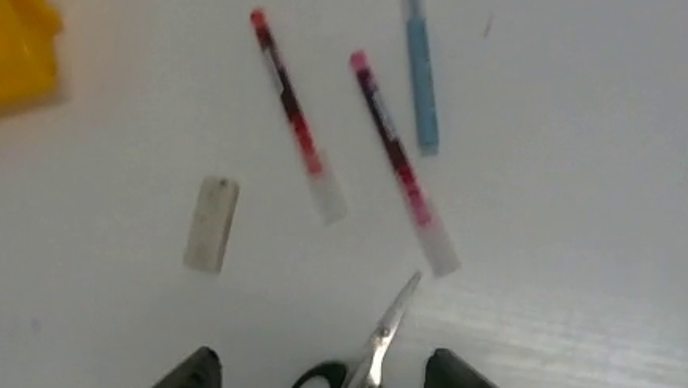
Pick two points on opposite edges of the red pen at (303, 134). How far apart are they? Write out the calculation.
Real span ≈ 14.0 cm
Edges: (253, 10), (337, 219)
Span in the image = sqrt((337 - 253)^2 + (219 - 10)^2) = 225 px
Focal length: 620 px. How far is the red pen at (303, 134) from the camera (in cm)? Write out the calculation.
Depth = focal length * real span / span in the image = 620 * 14.0 / 225 = 38.6 cm
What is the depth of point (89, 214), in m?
0.383
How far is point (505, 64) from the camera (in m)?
0.352
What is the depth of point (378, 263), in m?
0.348
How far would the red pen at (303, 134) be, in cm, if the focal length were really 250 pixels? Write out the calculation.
Depth = focal length * real span / span in the image = 250 * 14.0 / 225 = 15.6 cm
